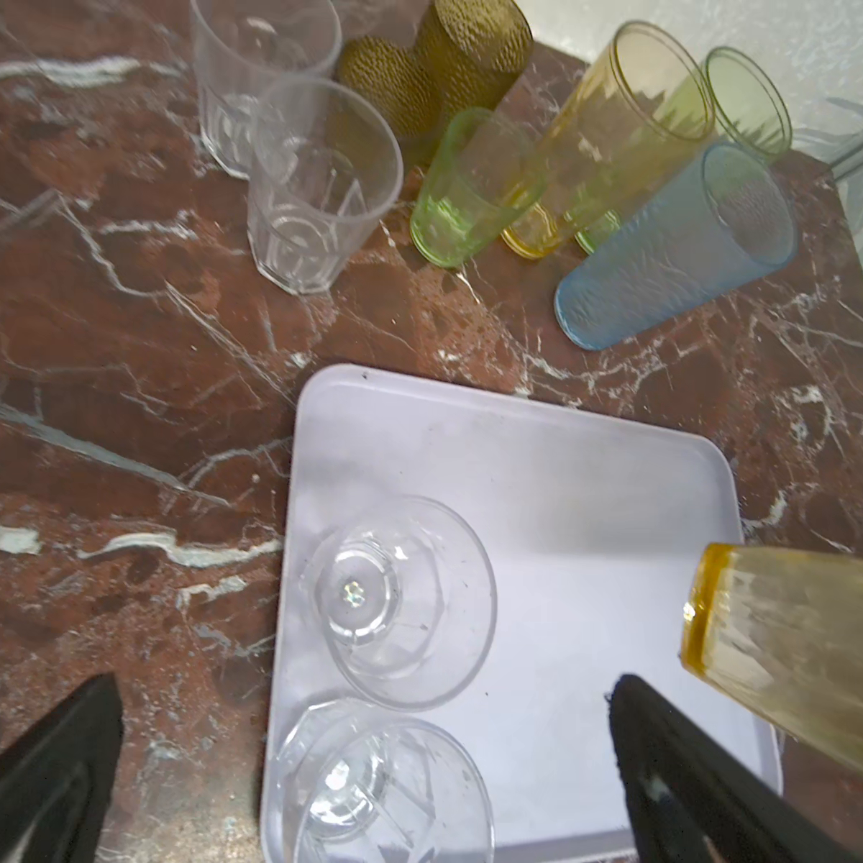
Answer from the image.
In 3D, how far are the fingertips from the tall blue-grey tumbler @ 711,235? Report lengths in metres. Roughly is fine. ~0.32 metres
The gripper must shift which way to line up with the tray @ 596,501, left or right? right
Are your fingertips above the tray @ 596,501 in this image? no
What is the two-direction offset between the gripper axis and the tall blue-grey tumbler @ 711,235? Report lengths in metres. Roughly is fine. 0.21 metres right; 0.05 metres up
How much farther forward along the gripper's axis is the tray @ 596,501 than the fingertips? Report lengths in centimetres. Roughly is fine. ~25 centimetres
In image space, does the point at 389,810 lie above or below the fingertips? below
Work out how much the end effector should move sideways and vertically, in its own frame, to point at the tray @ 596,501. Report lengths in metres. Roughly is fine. 0.18 metres right; 0.13 metres down
